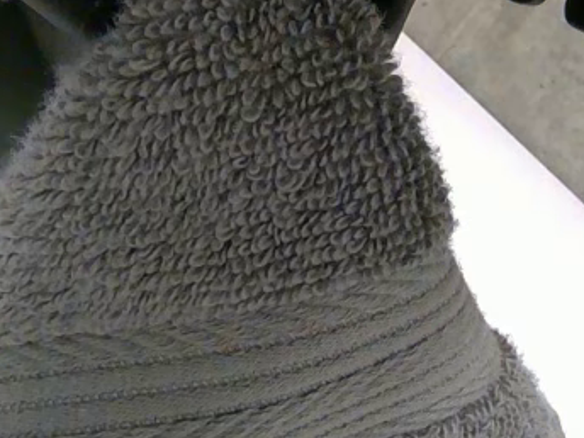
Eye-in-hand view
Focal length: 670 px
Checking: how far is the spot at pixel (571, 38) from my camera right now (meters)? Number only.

0.617

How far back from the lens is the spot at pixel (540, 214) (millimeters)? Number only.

553

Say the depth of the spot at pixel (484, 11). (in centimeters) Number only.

66.6

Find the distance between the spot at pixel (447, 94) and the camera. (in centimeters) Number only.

64.9

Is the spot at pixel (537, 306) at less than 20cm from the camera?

No

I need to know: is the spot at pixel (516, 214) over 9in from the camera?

Yes

